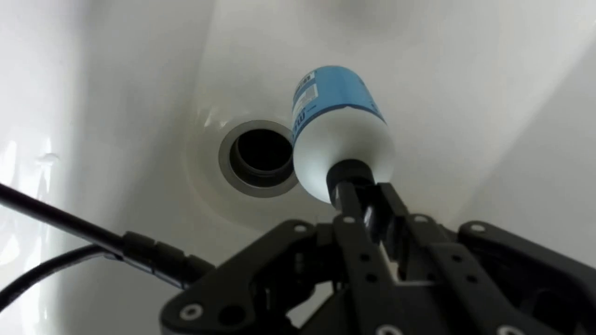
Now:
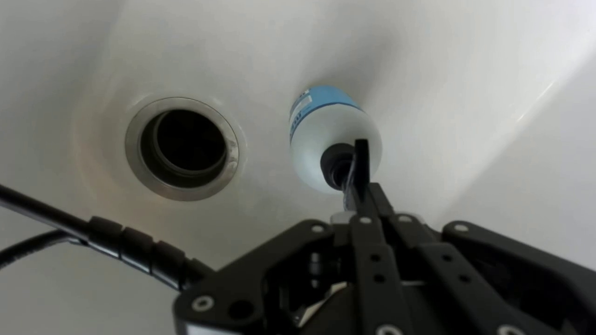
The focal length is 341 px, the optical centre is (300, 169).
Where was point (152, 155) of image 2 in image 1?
[237, 164]
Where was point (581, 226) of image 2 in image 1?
out of view
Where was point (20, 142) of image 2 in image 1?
[146, 168]
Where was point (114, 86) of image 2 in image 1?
[204, 119]
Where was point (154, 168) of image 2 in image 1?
[240, 173]
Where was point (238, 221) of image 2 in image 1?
[309, 207]
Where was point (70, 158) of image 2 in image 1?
[181, 174]
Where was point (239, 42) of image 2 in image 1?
[293, 70]
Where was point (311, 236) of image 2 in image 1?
on the gripper
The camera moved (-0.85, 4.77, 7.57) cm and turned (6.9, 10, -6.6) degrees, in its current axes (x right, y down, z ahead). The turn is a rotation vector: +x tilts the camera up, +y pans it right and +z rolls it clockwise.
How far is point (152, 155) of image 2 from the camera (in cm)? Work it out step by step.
Same point in image 1: (237, 164)
Lens distortion: small
Without the rotation = (237, 164) rotated by (-6.9, -10, 6.6) degrees = (171, 195)
Disparity in y = 195 - 155 = 40 px
Pixels from centre = 195 - 169 = 26 px
Depth = (focal length · move down - pixels from centre · move ahead) / disparity = (341 · 4.77 - 26 · 7.57) / 40 = (1626.57 - 196.82) / 40 = 1429.75 / 40 = 35.7 cm
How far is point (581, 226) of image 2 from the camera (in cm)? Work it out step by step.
Same point in image 1: out of view, so can't triangulate
Depth by eye ≈ 37.8 cm
